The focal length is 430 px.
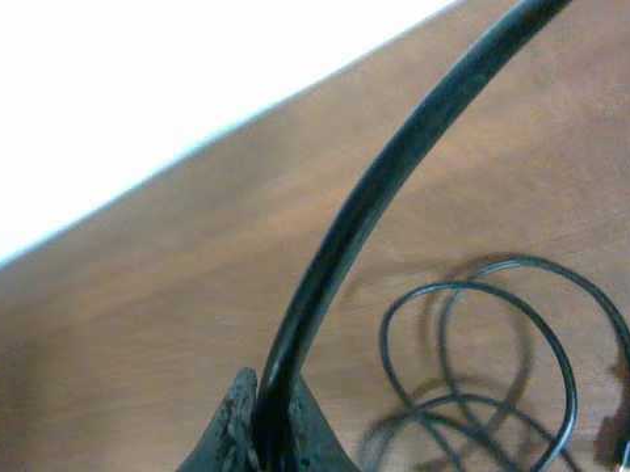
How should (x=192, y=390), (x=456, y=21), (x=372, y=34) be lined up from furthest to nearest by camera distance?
(x=192, y=390) → (x=372, y=34) → (x=456, y=21)

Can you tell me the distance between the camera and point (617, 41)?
0.32 metres

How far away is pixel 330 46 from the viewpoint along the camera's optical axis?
1.316 feet

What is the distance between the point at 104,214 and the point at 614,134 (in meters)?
0.57

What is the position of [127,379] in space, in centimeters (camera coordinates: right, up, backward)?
(-23.4, -18.0, -51.3)

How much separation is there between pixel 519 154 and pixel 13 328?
0.76 meters

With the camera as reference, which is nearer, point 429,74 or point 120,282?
point 429,74

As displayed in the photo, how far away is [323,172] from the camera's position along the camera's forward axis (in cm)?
41.9

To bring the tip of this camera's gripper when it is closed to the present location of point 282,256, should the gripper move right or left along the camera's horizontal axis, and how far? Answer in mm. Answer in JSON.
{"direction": "left", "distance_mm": 24}

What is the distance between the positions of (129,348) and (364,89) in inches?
16.21

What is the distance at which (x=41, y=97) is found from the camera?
1.186ft

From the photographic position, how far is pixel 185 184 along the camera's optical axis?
0.51 m

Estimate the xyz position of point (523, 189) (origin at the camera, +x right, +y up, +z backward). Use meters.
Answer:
(0.156, 0.035, -0.336)

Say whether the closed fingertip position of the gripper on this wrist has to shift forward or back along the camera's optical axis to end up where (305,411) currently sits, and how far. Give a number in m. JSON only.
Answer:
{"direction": "back", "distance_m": 0.022}

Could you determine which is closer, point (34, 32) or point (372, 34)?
point (34, 32)

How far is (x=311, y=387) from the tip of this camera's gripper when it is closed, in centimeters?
31.9

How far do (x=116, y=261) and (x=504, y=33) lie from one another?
0.57 meters

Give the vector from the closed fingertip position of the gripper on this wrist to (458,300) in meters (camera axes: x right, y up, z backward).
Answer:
(0.121, -0.016, -0.253)

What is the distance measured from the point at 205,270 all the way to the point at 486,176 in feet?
0.98

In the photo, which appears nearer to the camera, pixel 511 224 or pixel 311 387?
pixel 511 224

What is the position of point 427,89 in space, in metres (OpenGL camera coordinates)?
(0.097, 0.128, -0.382)

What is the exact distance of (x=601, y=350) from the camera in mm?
302

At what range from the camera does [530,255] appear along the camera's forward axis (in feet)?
1.08

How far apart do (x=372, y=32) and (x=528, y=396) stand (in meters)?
0.33

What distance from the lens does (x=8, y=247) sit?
0.65 meters

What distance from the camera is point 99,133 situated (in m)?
0.43

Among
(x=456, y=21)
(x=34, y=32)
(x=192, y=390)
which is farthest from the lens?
(x=192, y=390)
